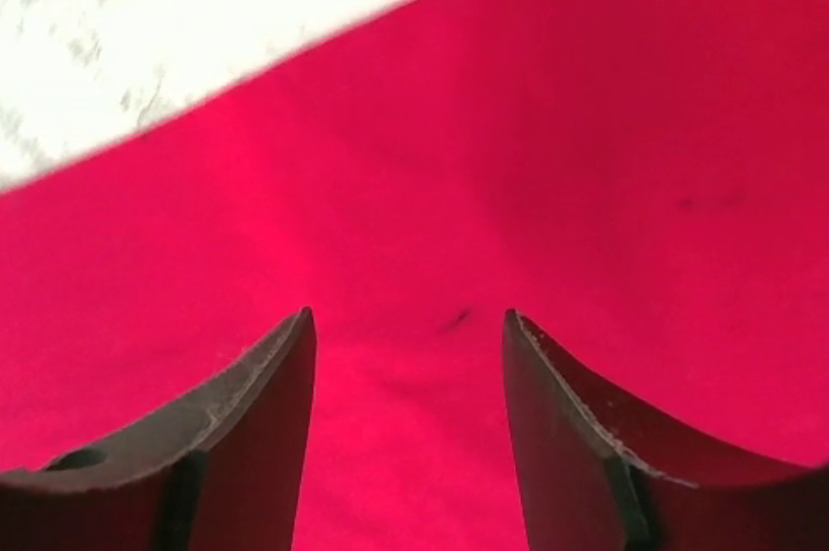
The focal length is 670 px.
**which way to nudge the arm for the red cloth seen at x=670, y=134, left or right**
To reach the red cloth seen at x=670, y=134, the hand has to go right.

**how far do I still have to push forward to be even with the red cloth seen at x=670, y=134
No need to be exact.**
Along the gripper's pointing direction, the red cloth seen at x=670, y=134 lies ahead of the fingertips by 0.06 metres.

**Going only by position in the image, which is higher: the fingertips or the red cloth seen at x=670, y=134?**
In the image, the red cloth seen at x=670, y=134 appears higher than the fingertips.

